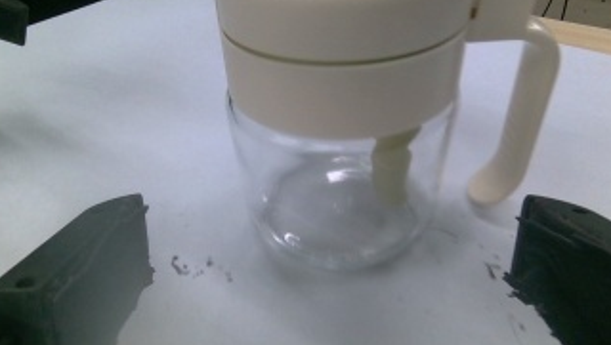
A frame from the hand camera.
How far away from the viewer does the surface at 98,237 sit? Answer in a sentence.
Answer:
The surface at 98,237 appears at a camera distance of 6.4 cm.
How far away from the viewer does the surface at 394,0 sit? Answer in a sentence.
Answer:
The surface at 394,0 appears at a camera distance of 10.3 cm.
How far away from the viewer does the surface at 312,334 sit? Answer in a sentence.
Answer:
The surface at 312,334 appears at a camera distance of 15.0 cm.
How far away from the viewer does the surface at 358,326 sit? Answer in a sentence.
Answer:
The surface at 358,326 appears at a camera distance of 15.2 cm.
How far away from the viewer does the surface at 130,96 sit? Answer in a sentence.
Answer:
The surface at 130,96 appears at a camera distance of 29.1 cm.
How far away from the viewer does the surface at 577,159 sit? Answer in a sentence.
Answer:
The surface at 577,159 appears at a camera distance of 21.7 cm.
